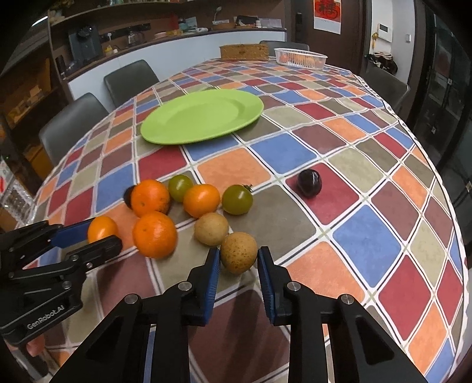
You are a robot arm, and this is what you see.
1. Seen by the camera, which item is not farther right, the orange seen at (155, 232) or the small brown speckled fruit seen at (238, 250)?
The orange
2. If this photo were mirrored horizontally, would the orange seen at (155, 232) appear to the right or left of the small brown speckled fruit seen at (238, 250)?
Right
